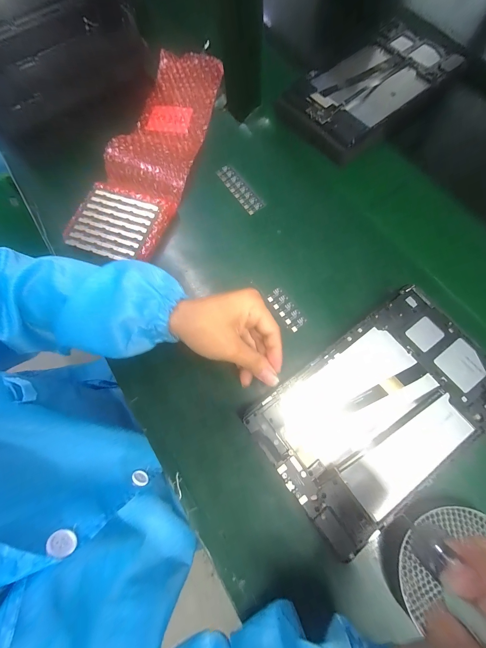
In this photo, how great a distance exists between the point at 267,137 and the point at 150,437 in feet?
1.478

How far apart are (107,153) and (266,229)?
0.254 meters

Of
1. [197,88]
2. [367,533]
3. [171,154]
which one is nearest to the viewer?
[367,533]

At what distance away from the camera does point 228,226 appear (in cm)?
34.7

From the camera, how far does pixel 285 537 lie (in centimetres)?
24.3

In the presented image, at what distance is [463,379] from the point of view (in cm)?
25.1

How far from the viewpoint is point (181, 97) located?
0.425m

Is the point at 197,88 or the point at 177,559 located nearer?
the point at 177,559

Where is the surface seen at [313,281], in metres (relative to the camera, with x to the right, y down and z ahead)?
(0.091, -0.054, 0.320)

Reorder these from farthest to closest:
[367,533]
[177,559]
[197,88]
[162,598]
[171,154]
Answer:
[197,88], [171,154], [177,559], [162,598], [367,533]

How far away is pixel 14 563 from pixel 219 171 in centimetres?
44.3

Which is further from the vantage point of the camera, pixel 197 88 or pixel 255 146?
pixel 197 88

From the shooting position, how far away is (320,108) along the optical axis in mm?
369

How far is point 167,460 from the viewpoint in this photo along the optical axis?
0.271 metres

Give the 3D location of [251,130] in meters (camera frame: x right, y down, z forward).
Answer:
(0.013, -0.304, 0.392)

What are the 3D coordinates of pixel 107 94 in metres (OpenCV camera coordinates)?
(-0.210, -0.356, 0.386)

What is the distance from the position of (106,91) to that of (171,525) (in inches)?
24.42

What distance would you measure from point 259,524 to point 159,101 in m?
0.622

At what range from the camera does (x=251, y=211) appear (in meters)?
0.352

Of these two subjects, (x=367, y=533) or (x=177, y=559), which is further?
(x=177, y=559)

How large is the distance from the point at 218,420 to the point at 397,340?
216 millimetres

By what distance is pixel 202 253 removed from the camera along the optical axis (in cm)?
33.9

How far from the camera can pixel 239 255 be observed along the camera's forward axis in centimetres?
34.1
